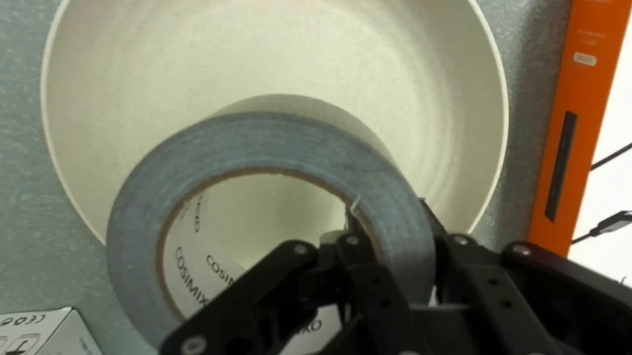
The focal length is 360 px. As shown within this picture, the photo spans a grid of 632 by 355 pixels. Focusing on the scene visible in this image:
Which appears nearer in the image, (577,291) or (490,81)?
(577,291)

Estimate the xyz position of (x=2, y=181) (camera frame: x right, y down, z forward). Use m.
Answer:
(-0.215, 0.002, 0.248)

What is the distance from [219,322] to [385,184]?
64 mm

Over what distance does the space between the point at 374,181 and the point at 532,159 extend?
0.539 ft

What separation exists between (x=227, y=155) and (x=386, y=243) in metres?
0.060

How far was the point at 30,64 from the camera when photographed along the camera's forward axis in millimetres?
213

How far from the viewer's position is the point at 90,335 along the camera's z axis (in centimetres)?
31.0

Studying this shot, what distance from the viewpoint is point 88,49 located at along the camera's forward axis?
0.622ft

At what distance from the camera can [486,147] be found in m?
0.199

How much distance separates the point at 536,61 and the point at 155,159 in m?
0.206

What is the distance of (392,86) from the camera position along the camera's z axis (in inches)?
8.31

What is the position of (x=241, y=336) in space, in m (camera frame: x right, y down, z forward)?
(-0.018, 0.037, 0.085)

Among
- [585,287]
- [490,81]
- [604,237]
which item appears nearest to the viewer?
[585,287]

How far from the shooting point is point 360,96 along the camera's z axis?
215 mm

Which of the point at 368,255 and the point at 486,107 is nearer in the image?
the point at 368,255

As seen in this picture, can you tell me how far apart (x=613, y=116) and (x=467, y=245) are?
0.114 m

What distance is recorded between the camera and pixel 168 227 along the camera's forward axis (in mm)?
122

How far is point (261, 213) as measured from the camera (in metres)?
0.244

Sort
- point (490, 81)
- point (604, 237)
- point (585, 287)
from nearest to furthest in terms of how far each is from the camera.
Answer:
1. point (585, 287)
2. point (490, 81)
3. point (604, 237)

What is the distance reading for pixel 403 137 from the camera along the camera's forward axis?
0.223 meters

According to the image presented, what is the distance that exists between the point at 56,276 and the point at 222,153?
262 mm

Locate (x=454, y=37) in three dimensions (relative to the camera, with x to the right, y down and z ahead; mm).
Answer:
(69, -72, 184)

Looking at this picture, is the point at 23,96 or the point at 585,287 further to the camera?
the point at 23,96
